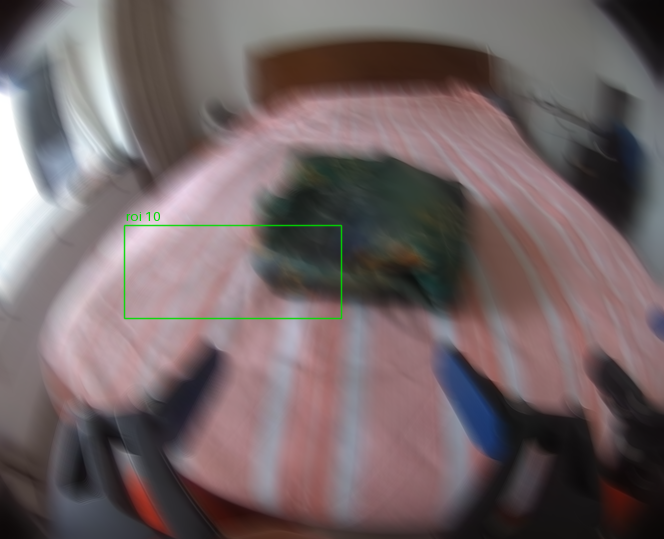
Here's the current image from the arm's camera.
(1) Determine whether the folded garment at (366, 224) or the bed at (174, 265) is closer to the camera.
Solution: folded garment
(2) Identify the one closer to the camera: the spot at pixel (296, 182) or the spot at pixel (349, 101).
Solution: spot at pixel (296, 182)
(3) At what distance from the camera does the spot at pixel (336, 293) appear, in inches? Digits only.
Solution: 13.3
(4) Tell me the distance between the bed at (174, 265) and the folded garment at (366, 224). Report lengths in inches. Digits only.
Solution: 15.7
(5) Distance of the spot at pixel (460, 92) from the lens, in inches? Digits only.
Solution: 49.6
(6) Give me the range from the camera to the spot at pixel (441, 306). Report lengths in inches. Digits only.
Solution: 11.8
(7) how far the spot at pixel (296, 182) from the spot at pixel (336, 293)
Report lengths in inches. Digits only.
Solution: 6.3
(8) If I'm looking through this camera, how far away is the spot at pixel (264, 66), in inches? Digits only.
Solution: 55.1
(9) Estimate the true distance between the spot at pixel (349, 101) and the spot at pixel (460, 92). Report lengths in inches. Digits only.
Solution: 31.5
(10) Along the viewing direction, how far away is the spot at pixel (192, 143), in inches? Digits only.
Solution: 74.6
